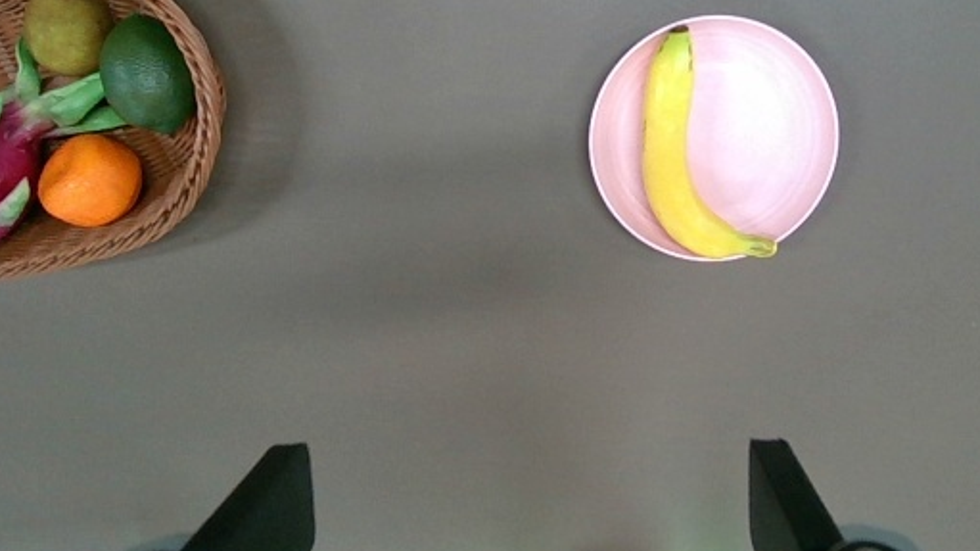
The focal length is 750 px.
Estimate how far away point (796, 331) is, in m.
0.646
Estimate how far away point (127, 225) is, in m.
0.590
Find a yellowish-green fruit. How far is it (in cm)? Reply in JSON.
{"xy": [66, 25], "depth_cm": 55.8}
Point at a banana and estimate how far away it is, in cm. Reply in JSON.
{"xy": [676, 200], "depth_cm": 59.1}
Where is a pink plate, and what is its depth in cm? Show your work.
Position in the image: (764, 123)
Edges: (591, 168), (834, 102)
Apparent size = sqrt((834 - 591)^2 + (168 - 102)^2) = 252 px
True size ≈ 20.0 cm
Distance = focal length * true size / apparent size = 750 * 20.0 / 252 = 59.5 cm
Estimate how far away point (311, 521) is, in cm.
14.9
